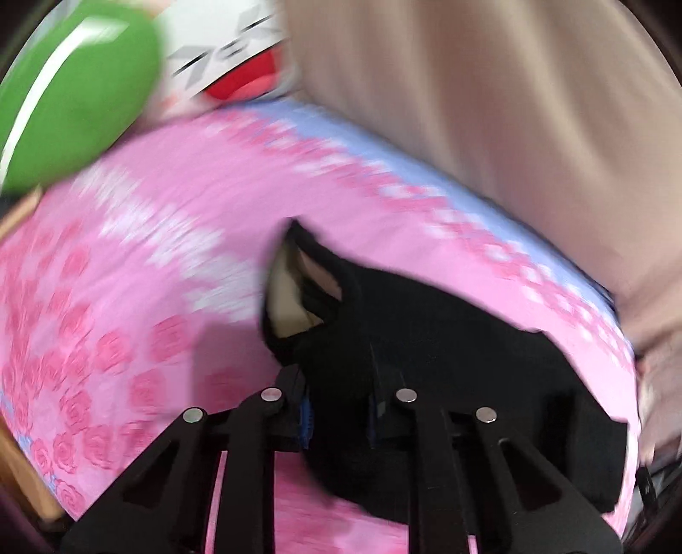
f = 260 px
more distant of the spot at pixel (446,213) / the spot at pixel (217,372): spot at pixel (446,213)
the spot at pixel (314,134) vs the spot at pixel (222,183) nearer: spot at pixel (222,183)
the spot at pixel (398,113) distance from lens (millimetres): 407
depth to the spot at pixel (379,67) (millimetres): 345
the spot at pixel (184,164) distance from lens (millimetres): 281
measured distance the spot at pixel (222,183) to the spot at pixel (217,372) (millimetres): 222
